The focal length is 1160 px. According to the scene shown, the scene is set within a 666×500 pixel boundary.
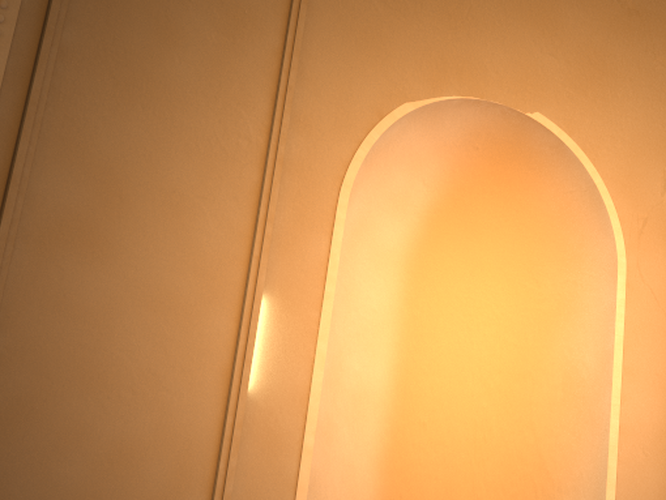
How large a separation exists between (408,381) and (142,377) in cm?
108

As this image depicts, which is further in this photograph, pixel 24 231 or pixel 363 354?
pixel 363 354

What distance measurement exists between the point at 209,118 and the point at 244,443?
89 centimetres

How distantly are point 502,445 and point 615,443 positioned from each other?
450mm

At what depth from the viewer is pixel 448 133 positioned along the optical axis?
382 cm

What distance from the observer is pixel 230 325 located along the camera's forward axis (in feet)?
10.3

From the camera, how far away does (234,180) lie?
327 cm

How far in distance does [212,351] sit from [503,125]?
1.30 metres

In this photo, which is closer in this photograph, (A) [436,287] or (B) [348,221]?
(B) [348,221]

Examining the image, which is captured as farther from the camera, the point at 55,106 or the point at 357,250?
the point at 357,250

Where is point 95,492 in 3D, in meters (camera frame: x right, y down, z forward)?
(-0.57, 0.59, 2.87)

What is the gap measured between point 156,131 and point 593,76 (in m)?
1.48

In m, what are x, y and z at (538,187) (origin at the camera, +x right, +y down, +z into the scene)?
(0.69, -0.21, 3.87)

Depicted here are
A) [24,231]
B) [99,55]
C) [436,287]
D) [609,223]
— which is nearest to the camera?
[24,231]

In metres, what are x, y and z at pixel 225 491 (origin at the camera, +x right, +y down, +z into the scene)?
(-0.27, 0.62, 3.00)

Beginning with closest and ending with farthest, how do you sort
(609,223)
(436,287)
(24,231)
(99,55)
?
1. (24,231)
2. (99,55)
3. (609,223)
4. (436,287)

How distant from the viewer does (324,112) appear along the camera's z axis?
346 centimetres

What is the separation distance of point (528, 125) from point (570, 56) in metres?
0.29

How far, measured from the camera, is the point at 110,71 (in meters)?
3.15

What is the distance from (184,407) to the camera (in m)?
3.04

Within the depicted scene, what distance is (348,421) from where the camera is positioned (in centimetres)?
363

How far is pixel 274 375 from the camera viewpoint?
3.17m

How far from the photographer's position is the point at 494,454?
3.73m
